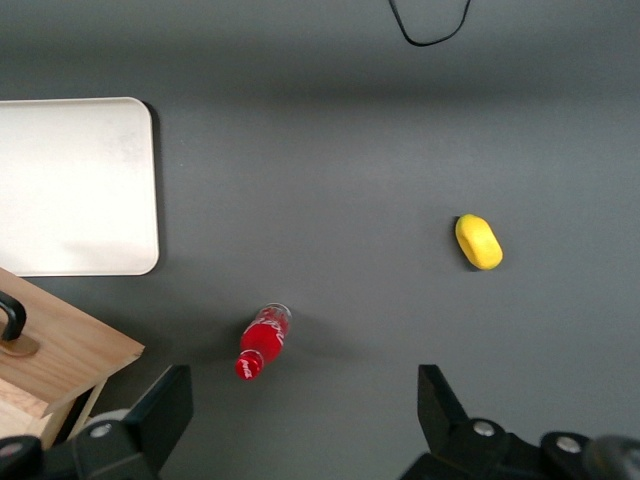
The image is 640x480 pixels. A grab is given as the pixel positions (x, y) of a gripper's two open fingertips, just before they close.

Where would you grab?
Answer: [[452, 247], [498, 234]]

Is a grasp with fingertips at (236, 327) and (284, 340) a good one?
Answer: No

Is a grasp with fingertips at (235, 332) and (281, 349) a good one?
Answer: No

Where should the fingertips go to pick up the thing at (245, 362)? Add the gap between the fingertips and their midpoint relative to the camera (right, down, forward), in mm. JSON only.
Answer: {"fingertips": [[234, 348], [272, 368]], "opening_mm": 50, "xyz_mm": [-83, 137, 447]}

